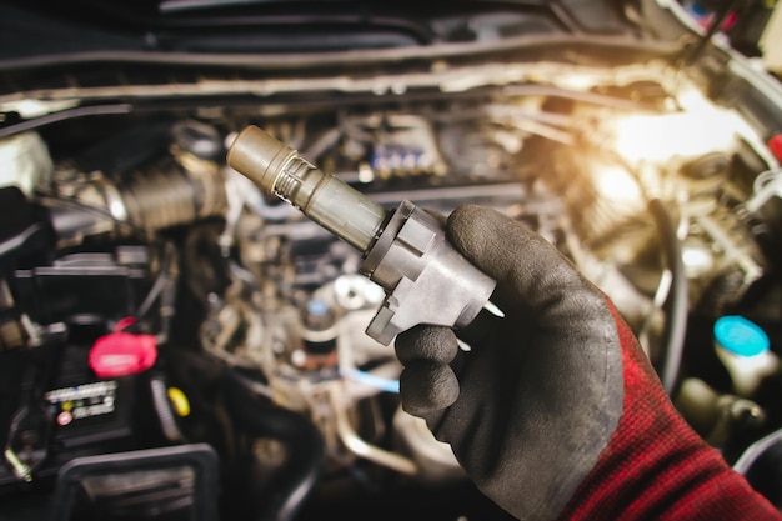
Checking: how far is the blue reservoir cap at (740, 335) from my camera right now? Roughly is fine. 22 inches
